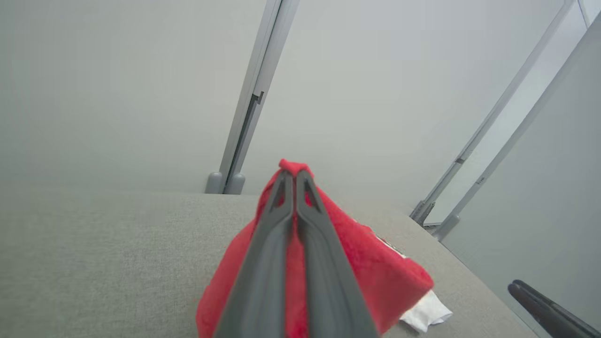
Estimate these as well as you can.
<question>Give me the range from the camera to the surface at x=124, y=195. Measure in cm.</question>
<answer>33</answer>
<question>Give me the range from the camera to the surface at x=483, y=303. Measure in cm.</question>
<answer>41</answer>
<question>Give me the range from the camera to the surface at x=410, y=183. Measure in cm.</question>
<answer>107</answer>
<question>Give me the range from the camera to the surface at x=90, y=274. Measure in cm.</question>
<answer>21</answer>
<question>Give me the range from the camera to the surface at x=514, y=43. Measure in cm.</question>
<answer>86</answer>
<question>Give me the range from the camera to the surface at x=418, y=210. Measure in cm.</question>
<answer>121</answer>
